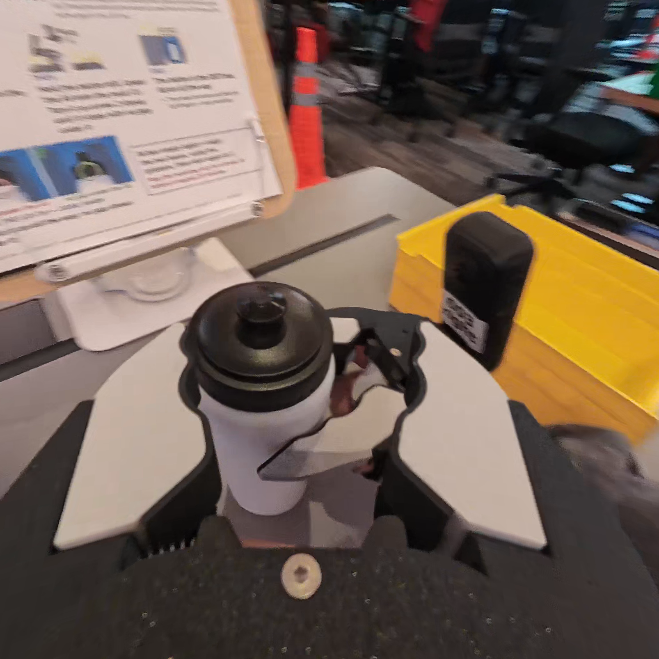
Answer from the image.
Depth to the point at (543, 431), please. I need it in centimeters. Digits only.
8.1
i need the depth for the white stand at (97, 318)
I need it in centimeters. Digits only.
38.8
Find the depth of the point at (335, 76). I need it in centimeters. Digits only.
371.2
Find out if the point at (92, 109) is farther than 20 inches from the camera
No
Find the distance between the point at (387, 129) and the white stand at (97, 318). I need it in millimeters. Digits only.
3033
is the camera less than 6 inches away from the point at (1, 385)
No
